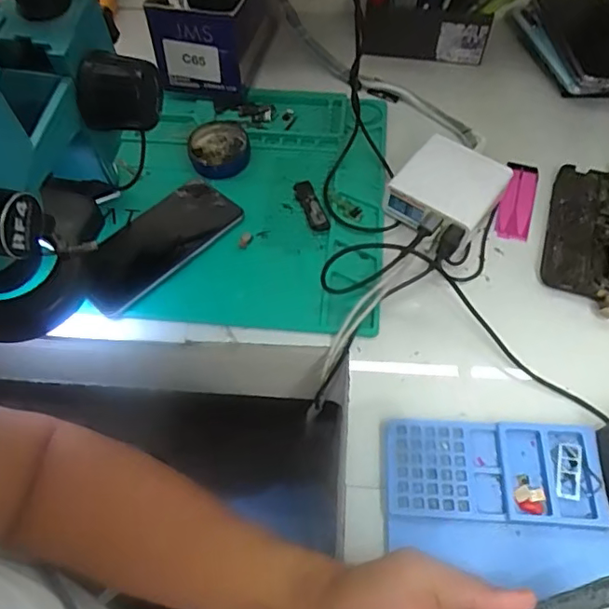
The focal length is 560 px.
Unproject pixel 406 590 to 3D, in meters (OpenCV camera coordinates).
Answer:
(0.056, 0.157, 0.306)

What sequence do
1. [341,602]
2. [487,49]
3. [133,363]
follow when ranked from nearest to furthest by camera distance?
[341,602]
[133,363]
[487,49]

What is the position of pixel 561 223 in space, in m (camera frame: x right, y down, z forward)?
(0.239, -0.075, 0.518)

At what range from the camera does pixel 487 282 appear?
1.641 ft

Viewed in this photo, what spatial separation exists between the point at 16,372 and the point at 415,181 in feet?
1.440

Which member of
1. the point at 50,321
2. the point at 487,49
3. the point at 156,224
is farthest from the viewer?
the point at 156,224

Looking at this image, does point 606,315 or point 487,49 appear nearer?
point 606,315

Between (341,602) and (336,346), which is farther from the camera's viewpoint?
(336,346)

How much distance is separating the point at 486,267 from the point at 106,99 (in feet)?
1.121

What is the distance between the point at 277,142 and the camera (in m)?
0.596

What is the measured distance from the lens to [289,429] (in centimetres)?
110.9

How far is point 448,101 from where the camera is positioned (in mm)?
644

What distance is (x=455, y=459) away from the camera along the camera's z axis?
1.335ft

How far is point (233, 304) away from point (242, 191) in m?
0.135

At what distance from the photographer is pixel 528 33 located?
0.657 metres

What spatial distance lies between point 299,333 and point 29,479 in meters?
0.233

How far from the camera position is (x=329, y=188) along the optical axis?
0.553 metres

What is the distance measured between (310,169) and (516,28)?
0.347 meters

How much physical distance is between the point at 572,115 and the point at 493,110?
82mm

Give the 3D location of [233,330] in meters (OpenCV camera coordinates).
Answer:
(-0.061, 0.022, 0.476)

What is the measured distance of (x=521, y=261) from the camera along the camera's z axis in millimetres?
507

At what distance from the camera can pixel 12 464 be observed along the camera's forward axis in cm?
40.9
